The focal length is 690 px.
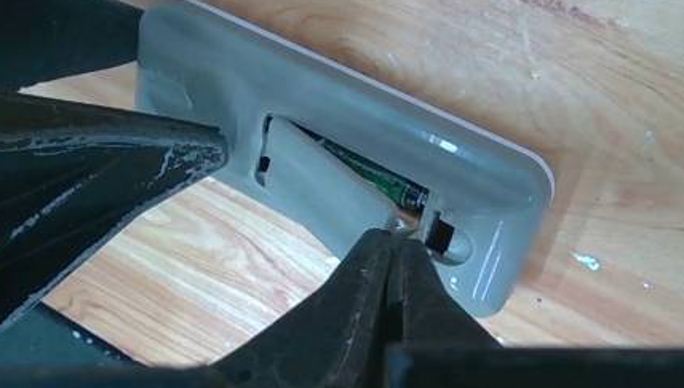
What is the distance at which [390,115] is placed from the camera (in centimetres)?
17.6

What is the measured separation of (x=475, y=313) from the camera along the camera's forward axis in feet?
0.593

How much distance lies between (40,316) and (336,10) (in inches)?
9.07

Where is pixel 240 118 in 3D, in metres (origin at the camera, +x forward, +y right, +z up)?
(0.198, -0.028, 0.022)

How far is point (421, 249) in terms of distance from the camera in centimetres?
12.9

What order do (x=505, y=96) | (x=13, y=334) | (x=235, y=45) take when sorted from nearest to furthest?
(x=505, y=96), (x=235, y=45), (x=13, y=334)

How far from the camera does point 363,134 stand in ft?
0.589

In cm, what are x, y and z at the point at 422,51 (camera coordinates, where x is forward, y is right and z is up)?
(18.2, 2.2, 3.8)

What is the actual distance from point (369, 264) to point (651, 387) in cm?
8.9

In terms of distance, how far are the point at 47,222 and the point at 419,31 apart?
0.345 ft

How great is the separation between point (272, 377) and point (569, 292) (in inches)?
5.19

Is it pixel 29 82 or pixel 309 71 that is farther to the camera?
pixel 29 82

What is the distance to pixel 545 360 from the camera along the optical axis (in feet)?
0.111

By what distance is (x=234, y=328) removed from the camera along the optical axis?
26.9 cm

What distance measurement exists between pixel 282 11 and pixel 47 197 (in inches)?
3.20

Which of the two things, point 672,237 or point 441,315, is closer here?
point 441,315

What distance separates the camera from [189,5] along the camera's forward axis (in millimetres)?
206

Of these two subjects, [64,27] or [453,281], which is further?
[64,27]

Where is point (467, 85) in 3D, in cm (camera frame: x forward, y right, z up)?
(17.9, 3.4, 2.9)

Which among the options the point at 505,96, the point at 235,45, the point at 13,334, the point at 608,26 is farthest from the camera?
the point at 13,334

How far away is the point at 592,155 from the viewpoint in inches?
6.61

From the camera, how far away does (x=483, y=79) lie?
0.176m

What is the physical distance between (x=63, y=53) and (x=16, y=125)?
0.226 ft
